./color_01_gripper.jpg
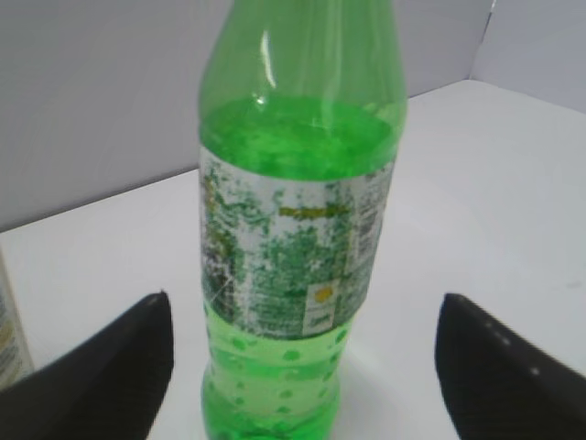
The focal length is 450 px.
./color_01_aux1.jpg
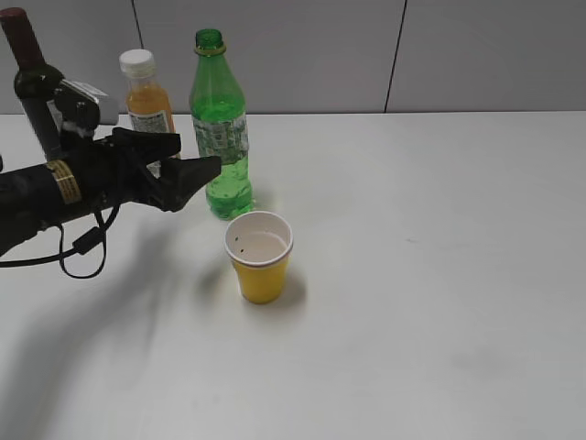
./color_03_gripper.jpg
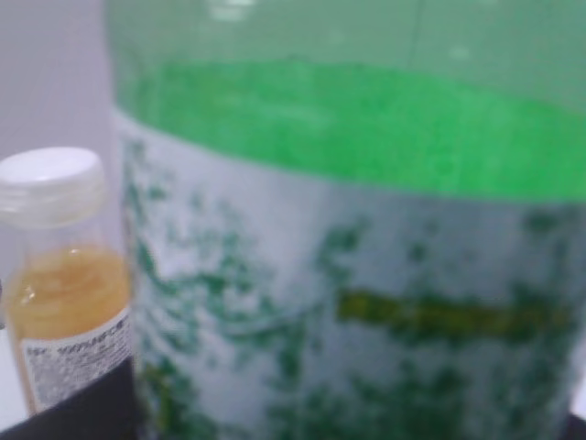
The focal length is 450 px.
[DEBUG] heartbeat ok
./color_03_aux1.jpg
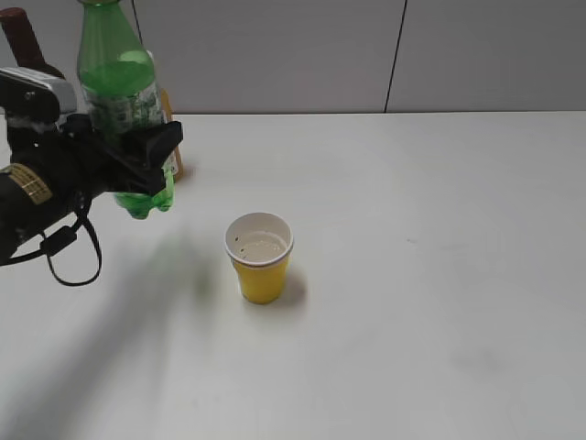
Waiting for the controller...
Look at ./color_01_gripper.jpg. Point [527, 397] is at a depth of 77 mm.
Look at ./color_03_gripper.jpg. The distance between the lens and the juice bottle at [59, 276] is 180 mm.
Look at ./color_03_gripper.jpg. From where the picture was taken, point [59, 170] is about 173 mm away.
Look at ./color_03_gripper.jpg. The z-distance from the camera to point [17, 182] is 164 mm.
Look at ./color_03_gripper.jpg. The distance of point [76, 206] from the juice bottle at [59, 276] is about 29 mm.
